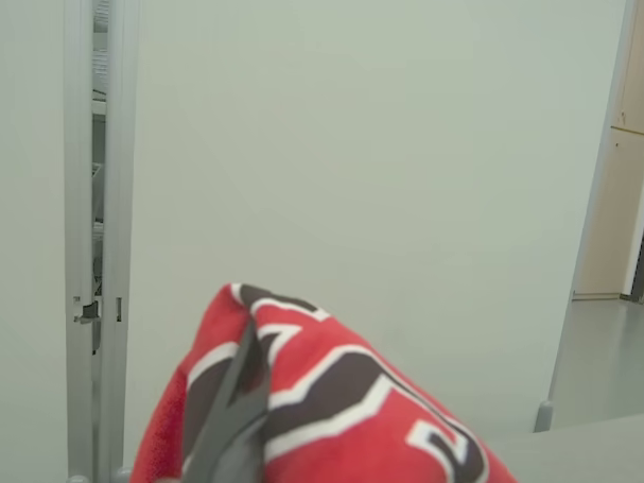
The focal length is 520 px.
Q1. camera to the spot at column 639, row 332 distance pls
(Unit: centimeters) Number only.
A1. 296.5

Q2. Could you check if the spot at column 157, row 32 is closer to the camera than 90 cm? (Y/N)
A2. Y

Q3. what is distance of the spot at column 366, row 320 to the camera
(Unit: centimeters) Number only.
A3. 89.9

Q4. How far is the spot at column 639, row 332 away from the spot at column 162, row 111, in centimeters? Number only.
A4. 306.7

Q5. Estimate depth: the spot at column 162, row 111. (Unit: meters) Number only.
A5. 0.687

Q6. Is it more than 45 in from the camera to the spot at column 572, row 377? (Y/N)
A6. Y

